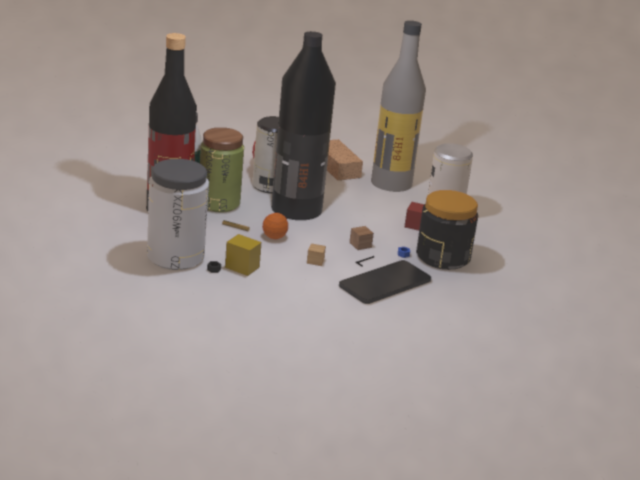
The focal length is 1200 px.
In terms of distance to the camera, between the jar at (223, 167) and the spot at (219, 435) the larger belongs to the jar at (223, 167).
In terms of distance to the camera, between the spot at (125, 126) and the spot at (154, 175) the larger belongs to the spot at (125, 126).
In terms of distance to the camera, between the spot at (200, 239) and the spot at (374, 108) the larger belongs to the spot at (374, 108).
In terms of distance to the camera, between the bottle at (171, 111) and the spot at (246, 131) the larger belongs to the spot at (246, 131).
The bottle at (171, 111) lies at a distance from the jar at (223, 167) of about 0.14 meters.
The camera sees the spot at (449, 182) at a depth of 2.03 meters.
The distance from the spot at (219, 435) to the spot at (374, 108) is 1.17 meters.
